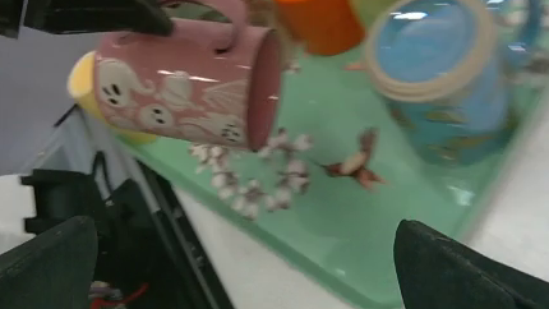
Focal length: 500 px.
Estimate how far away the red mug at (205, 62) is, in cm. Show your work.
Real size ≈ 12.5 cm
Opposite edges: (100, 45), (281, 75)
Size in pixels = √((281 − 100)² + (75 − 45)²) = 183 px
Depth = focal length × real size ÷ size in pixels = 500 × 12.5 ÷ 183 = 34.2 cm
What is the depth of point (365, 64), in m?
0.327
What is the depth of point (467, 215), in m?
0.368
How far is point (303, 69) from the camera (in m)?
0.505
